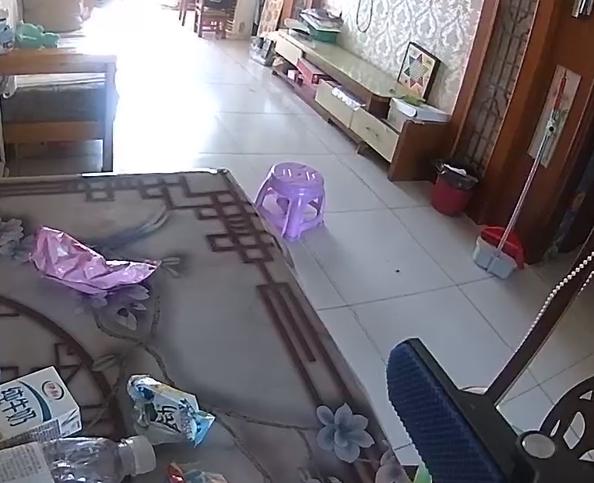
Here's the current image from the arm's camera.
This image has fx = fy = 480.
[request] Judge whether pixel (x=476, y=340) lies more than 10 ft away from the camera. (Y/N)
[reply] N
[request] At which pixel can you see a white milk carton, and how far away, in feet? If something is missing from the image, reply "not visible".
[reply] (x=36, y=404), 1.1 ft
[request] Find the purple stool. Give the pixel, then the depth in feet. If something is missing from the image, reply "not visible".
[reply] (x=292, y=194), 6.4 ft
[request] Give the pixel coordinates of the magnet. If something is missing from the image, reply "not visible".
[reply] not visible
